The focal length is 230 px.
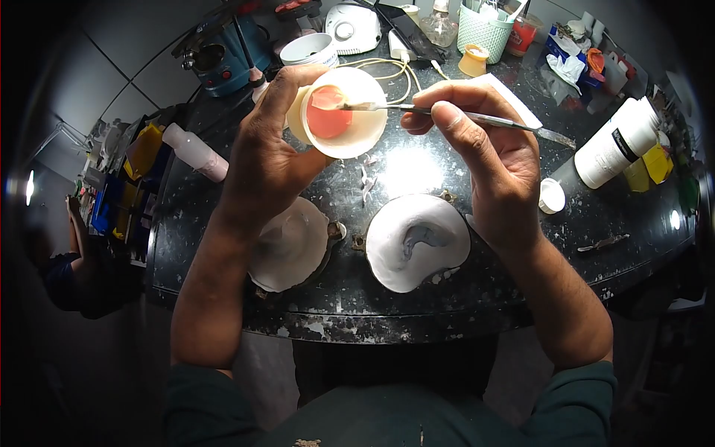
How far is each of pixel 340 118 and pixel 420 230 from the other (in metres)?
0.13

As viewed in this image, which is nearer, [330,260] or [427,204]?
[427,204]

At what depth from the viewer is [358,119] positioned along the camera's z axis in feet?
0.56

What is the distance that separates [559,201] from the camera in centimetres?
21.2

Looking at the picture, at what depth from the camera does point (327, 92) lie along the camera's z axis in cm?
14.7

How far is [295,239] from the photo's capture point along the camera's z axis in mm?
232

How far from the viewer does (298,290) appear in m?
0.25

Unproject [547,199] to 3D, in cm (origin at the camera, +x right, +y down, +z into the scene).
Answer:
(22.9, -3.4, 21.6)

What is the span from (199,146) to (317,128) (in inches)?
7.97

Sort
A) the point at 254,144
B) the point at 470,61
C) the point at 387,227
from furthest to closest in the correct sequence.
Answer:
the point at 470,61 → the point at 387,227 → the point at 254,144

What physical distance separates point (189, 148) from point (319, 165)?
205mm

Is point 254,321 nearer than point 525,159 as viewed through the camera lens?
No

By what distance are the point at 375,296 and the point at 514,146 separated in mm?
193

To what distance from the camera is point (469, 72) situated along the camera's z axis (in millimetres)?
287

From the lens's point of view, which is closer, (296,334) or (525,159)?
(525,159)

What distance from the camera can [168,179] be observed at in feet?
1.07

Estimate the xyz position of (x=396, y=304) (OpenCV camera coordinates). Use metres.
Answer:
(0.035, 0.082, 0.233)

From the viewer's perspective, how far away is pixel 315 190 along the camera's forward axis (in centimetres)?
27.5

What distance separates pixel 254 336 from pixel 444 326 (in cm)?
108.5

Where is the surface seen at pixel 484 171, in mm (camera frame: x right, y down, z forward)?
(70, -32, 117)

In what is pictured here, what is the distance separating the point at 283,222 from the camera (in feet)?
0.76

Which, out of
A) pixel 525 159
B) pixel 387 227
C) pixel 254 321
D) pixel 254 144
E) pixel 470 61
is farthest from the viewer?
pixel 470 61

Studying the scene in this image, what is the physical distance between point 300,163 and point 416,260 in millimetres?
137
